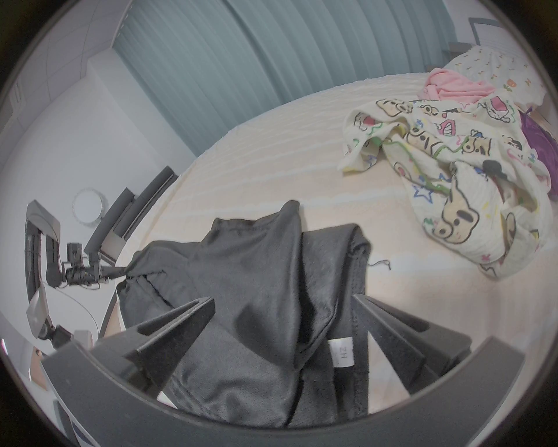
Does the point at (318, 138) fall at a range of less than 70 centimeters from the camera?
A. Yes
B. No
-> A
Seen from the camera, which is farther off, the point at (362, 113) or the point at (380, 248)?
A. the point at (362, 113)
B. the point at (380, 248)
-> A
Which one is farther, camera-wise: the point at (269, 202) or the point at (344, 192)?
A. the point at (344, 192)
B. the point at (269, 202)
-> B
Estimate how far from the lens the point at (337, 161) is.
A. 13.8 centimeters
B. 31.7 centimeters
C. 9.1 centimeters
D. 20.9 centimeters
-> D
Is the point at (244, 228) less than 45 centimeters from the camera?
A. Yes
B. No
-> A
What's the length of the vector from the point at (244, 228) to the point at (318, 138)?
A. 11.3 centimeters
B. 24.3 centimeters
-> B
